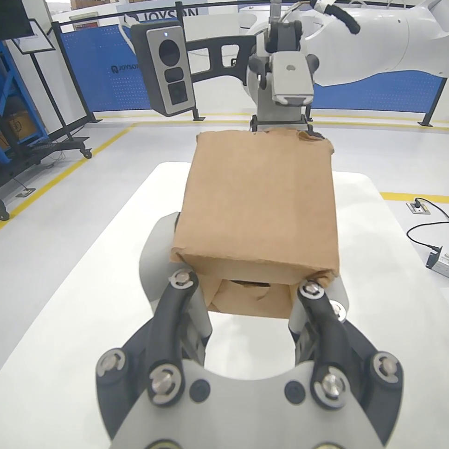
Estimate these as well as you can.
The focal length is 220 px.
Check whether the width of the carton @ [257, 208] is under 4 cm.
No.

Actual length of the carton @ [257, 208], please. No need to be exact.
11 cm.

